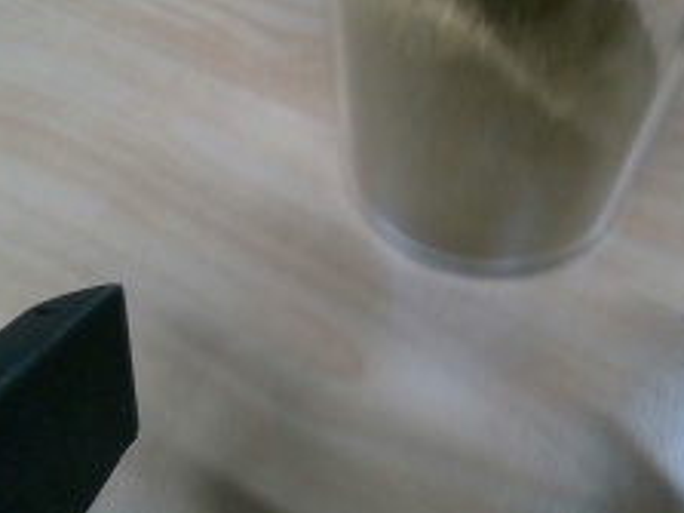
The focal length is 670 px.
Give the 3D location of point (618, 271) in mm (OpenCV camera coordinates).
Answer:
(48, 3, 114)

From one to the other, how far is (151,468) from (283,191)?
0.055 m

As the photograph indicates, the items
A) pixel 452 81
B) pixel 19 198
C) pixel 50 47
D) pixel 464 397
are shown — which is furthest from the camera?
pixel 50 47

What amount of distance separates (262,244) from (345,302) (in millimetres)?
20

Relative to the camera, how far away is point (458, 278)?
11.7 centimetres

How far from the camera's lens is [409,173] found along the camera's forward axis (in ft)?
0.330

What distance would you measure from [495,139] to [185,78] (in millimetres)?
84

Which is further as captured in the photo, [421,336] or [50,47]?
[50,47]

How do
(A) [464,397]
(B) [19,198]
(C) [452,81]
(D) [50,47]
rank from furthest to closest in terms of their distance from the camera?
1. (D) [50,47]
2. (B) [19,198]
3. (A) [464,397]
4. (C) [452,81]

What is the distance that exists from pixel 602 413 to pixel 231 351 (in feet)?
0.201

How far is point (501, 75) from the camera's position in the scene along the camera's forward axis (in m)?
0.081

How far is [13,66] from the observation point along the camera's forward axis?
0.509 ft

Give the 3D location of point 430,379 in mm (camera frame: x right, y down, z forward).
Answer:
(15, 20, 108)

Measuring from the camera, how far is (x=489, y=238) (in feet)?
0.348

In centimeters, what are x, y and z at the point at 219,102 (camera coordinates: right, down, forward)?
(-2.6, -3.3, 14.3)

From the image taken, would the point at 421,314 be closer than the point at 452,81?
No

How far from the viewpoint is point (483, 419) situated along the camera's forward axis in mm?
104

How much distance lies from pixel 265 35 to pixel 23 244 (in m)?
0.068

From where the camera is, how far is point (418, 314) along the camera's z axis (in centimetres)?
11.4

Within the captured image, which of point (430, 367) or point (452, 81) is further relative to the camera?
point (430, 367)

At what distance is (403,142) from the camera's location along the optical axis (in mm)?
96

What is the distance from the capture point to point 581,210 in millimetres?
103
